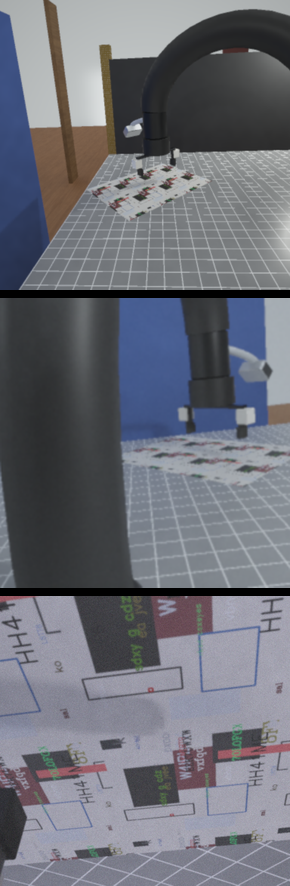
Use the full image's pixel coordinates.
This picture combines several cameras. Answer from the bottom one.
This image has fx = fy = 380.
Q1. How far forward must the end effector still travel before its fingertips draw level with the sheet of paper (m)? Use a full sentence.
A1. The along-axis distance from the fingertips to the sheet of paper works out to 0.037 m.

Q2. Find the left/right offset of the sheet of paper relative to the tips of the gripper. Give it in m. Use a full sentence.
A2. The sideways correction needed to align the end effector with the sheet of paper is 0.007 m to the left.

